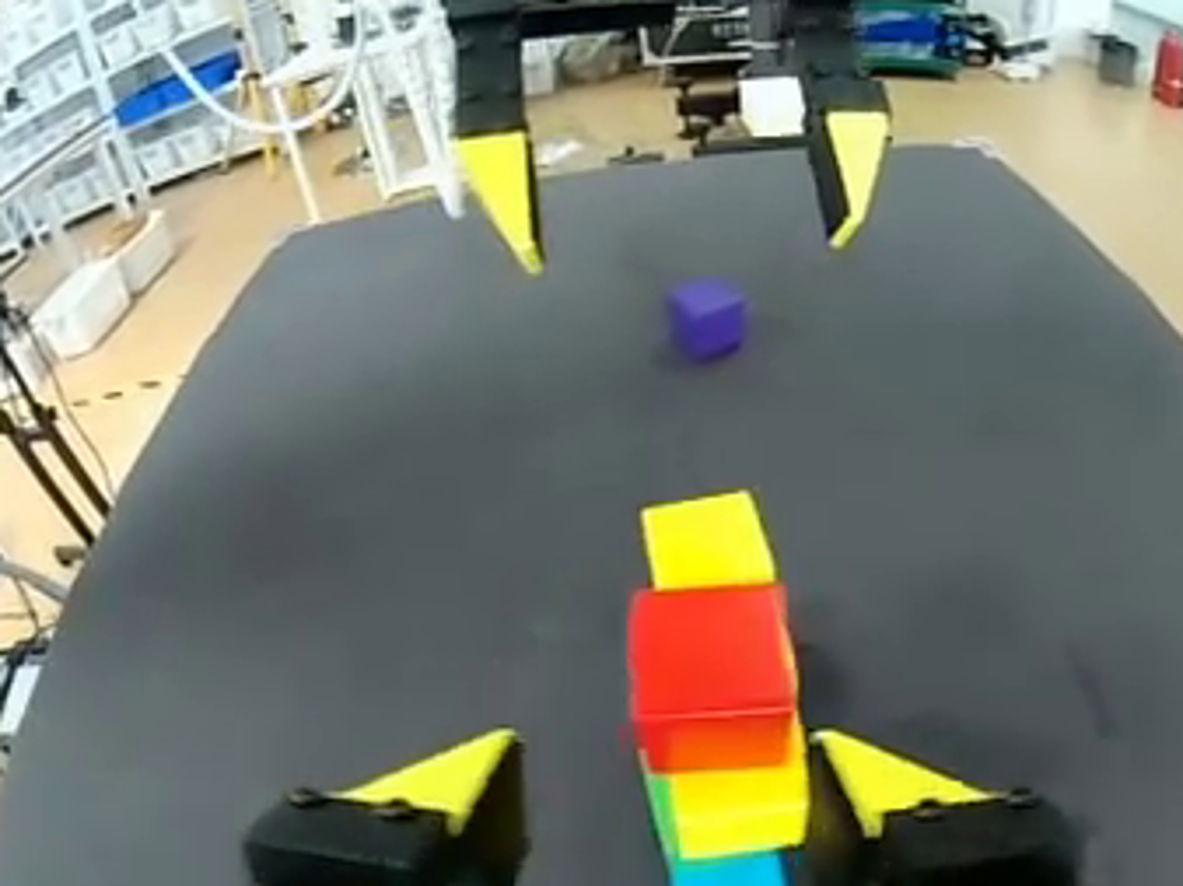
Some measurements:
Q: Would `dist(the red cube at pixel [712, 656]) > dist(the purple cube at pixel [705, 306])` evaluate to true, with dist measured from the camera?
(A) no
(B) yes
A: A
Q: Pulled directly away from the camera, would the red cube at pixel [712, 656] lead the way ahead of the purple cube at pixel [705, 306]?
(A) yes
(B) no
A: B
